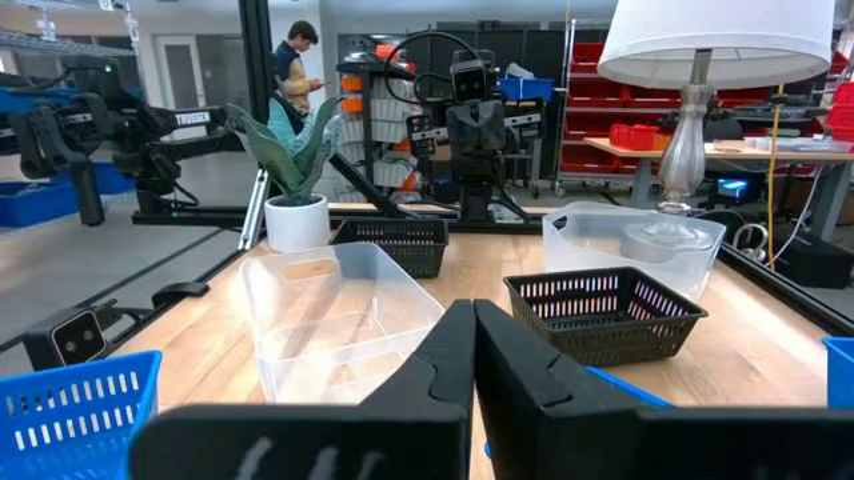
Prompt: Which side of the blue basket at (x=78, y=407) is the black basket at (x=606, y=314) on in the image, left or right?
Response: Right

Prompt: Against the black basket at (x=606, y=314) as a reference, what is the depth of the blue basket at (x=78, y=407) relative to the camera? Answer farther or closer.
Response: Closer

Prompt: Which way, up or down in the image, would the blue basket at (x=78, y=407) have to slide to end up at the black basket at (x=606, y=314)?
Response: Up

